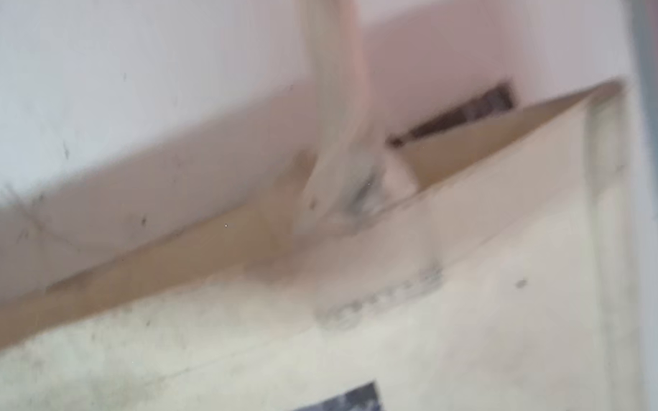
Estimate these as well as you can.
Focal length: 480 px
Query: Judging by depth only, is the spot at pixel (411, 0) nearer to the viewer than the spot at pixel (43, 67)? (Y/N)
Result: N.
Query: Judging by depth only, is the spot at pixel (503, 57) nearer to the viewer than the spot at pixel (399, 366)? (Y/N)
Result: N.
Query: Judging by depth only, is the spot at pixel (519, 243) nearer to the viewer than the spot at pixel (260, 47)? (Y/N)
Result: Y.
